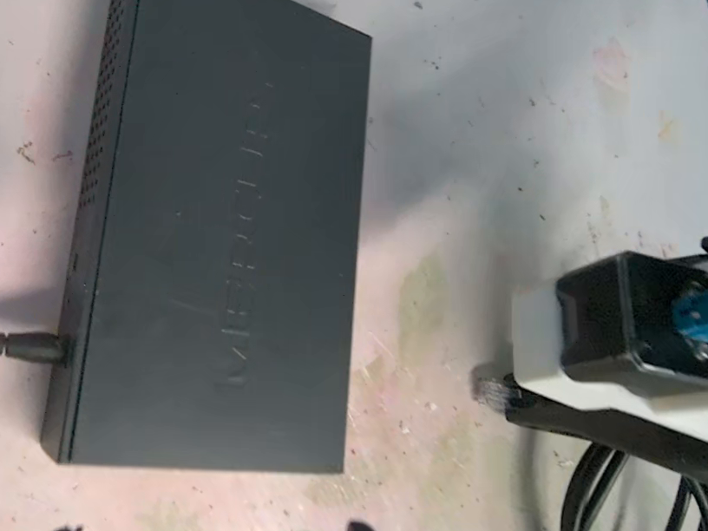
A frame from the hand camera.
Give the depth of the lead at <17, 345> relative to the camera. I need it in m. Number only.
0.156
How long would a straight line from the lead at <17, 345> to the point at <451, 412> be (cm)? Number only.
19.8
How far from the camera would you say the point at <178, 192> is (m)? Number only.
0.180
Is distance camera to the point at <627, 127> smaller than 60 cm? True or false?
True.
